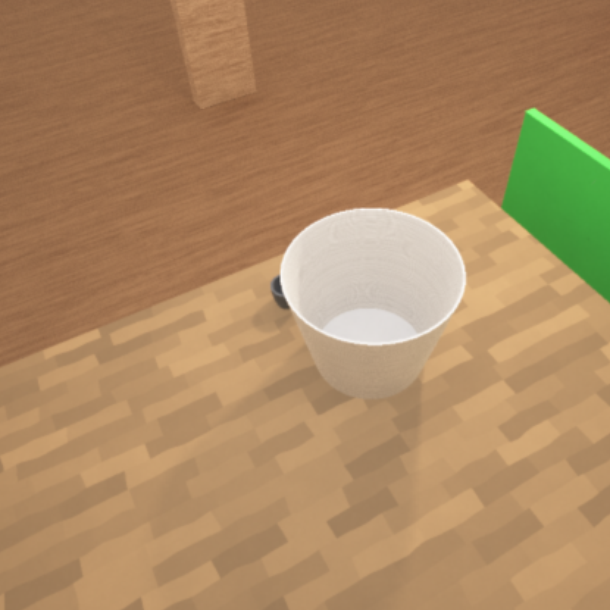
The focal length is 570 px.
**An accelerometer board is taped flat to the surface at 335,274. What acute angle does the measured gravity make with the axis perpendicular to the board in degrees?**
79

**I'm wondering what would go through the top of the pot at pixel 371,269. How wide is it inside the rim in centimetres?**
23

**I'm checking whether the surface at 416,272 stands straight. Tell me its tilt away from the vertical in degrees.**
11

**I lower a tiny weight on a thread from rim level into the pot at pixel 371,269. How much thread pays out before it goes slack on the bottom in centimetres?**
18

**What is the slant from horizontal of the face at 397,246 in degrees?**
80

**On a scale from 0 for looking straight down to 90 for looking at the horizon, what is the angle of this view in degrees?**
39

